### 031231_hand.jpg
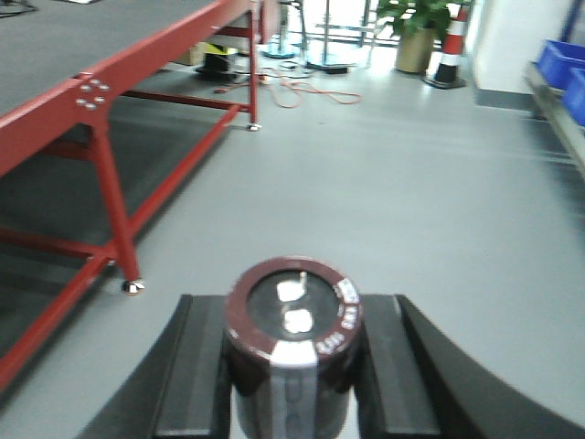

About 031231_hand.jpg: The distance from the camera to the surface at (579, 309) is 5 feet.
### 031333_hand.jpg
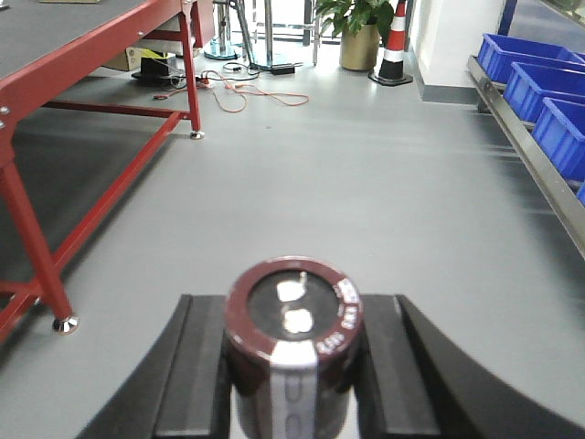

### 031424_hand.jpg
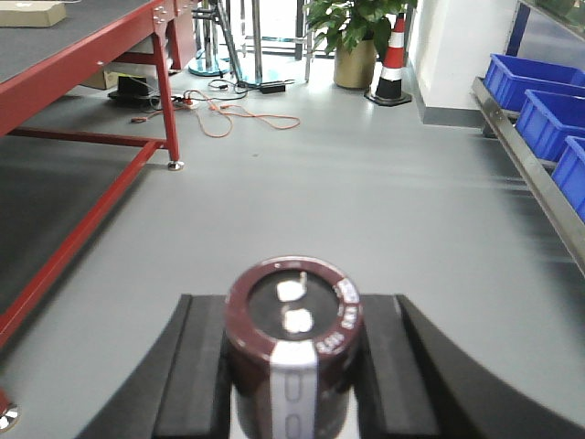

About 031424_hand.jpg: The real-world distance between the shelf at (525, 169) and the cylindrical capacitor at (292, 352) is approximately 6 feet.
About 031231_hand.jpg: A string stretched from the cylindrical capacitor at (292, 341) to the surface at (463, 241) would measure 6 feet.
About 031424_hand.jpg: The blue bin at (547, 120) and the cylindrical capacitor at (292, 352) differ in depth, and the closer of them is the cylindrical capacitor.
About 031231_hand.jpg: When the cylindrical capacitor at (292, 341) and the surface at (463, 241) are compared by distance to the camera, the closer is the cylindrical capacitor at (292, 341).
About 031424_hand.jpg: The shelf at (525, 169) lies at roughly 6 feet from the camera.
